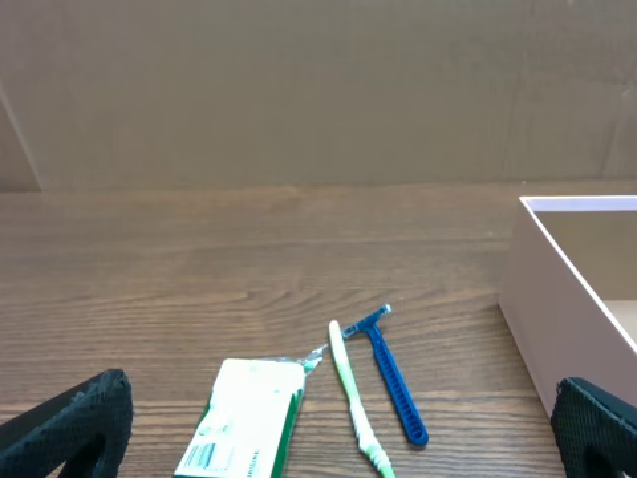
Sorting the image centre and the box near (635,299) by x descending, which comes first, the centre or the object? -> the object
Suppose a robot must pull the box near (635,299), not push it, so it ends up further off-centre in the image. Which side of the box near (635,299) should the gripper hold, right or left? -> right
